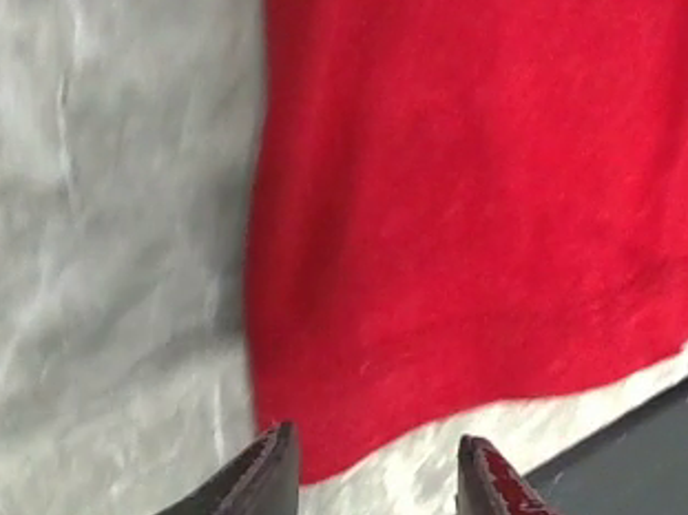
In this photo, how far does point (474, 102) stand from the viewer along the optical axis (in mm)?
198

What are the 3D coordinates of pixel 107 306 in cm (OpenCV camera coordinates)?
(-4.6, 1.0, 17.2)

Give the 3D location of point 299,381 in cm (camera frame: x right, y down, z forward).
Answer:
(-1.0, 2.8, 19.4)

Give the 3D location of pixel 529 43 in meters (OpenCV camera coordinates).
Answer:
(0.043, -0.048, 0.200)

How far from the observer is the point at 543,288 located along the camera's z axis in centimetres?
22.1

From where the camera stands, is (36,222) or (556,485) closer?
(36,222)

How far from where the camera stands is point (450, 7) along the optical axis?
18.7 cm

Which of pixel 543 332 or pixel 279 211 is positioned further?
pixel 543 332

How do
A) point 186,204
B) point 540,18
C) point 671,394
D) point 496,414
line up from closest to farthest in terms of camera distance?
point 186,204 < point 540,18 < point 496,414 < point 671,394

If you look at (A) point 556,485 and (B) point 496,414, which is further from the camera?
(A) point 556,485

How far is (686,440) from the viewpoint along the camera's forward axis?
0.30m

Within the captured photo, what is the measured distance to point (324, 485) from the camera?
218 mm

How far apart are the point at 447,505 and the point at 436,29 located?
0.13 metres

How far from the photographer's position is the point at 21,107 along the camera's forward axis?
0.15m

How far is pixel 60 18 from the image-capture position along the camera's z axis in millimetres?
152

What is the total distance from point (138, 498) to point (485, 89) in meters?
0.12

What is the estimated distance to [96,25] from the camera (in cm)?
15.6

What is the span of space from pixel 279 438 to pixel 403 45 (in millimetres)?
89

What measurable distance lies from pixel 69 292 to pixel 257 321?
0.04 metres

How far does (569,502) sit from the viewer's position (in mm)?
275

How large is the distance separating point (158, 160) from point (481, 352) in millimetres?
94

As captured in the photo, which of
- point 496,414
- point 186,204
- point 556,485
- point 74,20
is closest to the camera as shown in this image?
point 74,20

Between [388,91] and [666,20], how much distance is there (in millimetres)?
84
